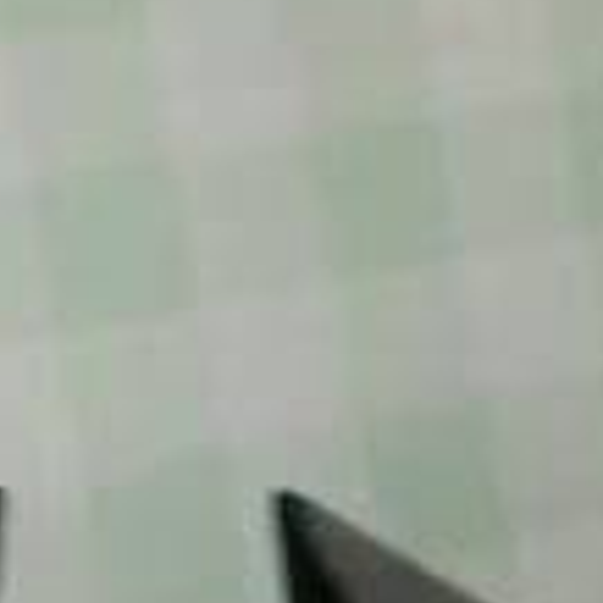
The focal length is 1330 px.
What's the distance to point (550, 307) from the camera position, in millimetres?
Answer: 386 millimetres
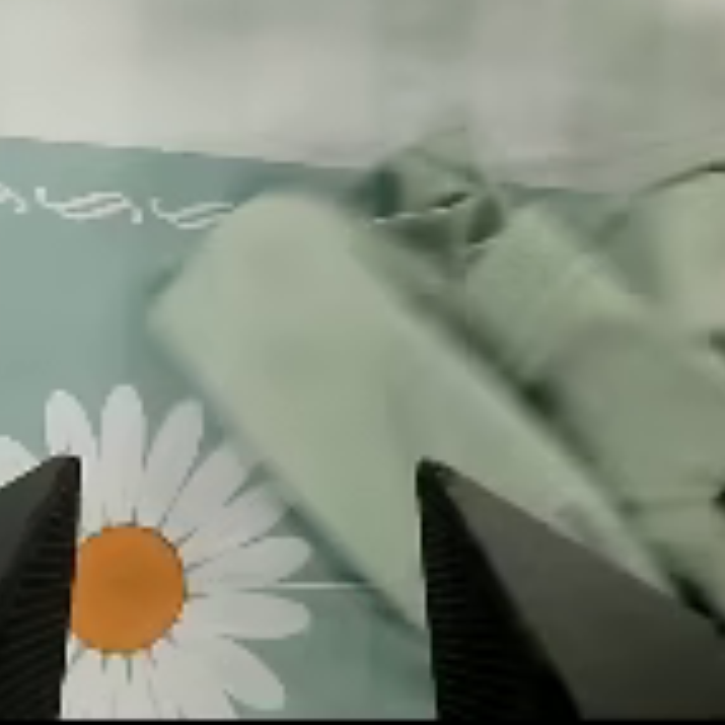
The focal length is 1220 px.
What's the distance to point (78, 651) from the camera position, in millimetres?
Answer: 345 millimetres
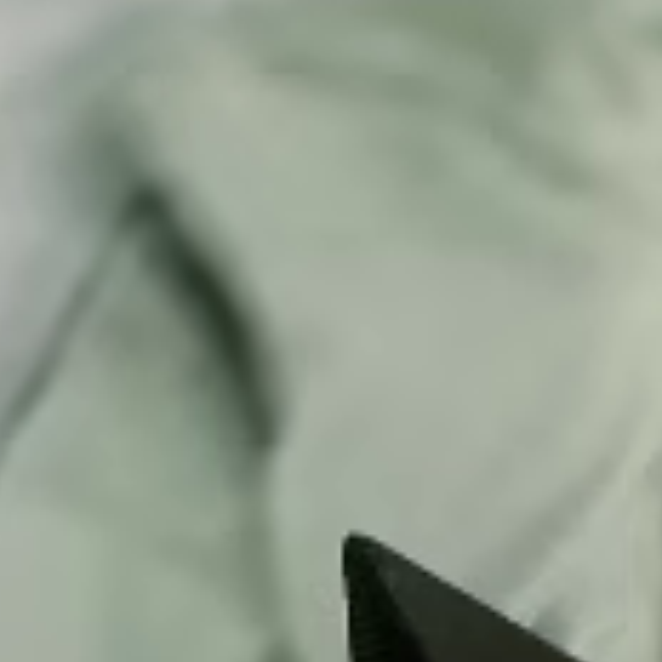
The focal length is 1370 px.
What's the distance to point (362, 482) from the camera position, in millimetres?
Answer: 363 millimetres
